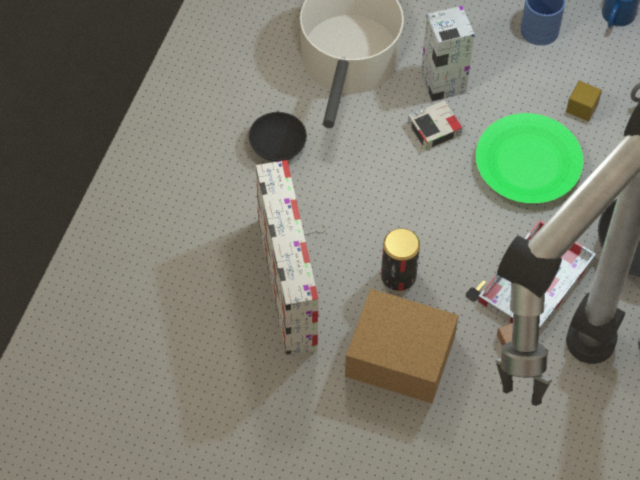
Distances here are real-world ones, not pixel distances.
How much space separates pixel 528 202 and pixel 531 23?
394mm

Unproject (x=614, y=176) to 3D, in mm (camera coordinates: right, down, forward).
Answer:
(430, -93, 2568)

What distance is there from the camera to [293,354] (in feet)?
10.358

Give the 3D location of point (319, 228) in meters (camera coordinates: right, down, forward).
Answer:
(-0.001, -0.021, 3.287)

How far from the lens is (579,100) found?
11.103 feet

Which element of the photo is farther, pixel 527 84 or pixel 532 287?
pixel 527 84

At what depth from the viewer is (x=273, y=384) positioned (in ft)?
10.257

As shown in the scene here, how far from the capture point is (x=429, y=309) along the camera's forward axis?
10.203 ft

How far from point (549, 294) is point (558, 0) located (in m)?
0.632

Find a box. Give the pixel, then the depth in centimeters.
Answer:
(287, 257), 303.8 centimeters

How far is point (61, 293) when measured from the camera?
3.216 m

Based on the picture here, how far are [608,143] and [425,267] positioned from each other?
0.455 metres

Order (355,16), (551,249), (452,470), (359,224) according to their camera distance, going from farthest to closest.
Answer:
1. (355,16)
2. (359,224)
3. (452,470)
4. (551,249)

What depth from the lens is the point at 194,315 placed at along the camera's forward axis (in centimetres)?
319.5

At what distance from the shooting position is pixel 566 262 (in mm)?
3255

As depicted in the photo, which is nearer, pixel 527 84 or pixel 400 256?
pixel 400 256

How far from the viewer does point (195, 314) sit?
125.84 inches

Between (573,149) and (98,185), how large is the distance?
907mm
